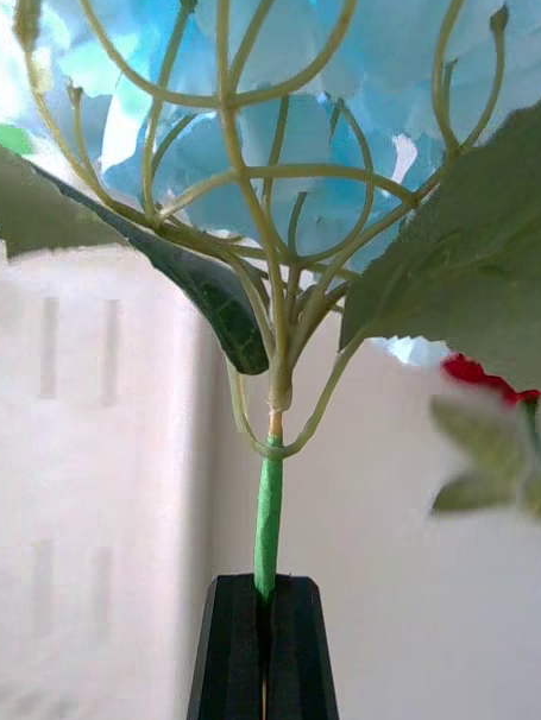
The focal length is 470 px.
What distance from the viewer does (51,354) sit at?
0.333 m

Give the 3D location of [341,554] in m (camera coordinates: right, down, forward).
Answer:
(0.049, 0.135, 0.324)

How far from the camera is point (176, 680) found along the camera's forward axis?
0.316 m

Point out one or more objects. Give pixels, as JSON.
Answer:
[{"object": "blue flower", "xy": [280, 120]}]

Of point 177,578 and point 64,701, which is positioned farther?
point 64,701

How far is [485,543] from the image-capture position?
311mm

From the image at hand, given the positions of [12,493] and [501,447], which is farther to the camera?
[12,493]

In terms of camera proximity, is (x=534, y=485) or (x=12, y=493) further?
(x=12, y=493)

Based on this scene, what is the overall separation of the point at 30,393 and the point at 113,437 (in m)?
0.071

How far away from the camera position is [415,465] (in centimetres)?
31.4

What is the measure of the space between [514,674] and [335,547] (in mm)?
145

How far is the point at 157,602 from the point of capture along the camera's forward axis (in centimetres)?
33.2

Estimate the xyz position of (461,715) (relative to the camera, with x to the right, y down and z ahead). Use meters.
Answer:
(0.131, 0.245, 0.320)

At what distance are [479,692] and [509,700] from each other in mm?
19

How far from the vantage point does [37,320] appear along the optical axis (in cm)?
33.3

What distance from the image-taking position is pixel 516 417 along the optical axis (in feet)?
0.995

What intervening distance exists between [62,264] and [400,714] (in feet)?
1.296

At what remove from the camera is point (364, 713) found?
0.329 metres
